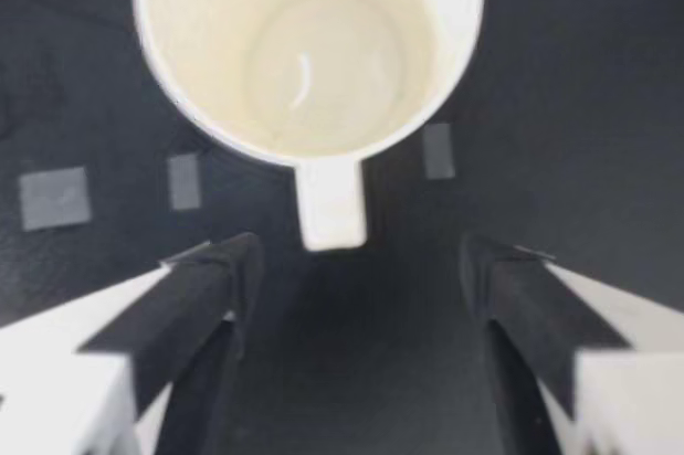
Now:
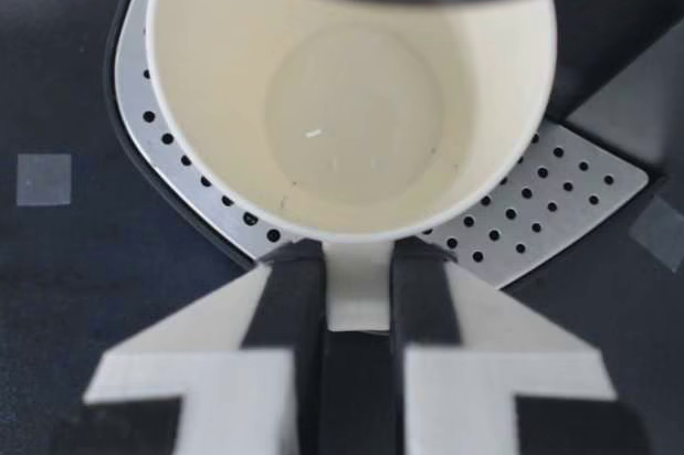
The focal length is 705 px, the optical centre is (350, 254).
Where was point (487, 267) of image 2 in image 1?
out of view
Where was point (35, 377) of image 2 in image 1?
out of view
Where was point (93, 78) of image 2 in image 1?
out of view
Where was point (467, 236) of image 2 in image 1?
out of view
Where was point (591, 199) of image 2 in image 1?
out of view
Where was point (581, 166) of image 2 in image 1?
out of view
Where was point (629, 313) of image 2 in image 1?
out of view
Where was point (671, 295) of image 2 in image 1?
out of view
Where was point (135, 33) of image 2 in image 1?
out of view
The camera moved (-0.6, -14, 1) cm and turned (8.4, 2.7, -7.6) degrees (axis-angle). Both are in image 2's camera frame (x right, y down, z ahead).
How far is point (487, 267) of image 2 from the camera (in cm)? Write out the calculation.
In image 1: out of view, so can't triangulate
Depth by eye ≈ 22.3 cm
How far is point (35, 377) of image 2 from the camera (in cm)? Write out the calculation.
In image 1: out of view, so can't triangulate
Depth by eye ≈ 24.5 cm
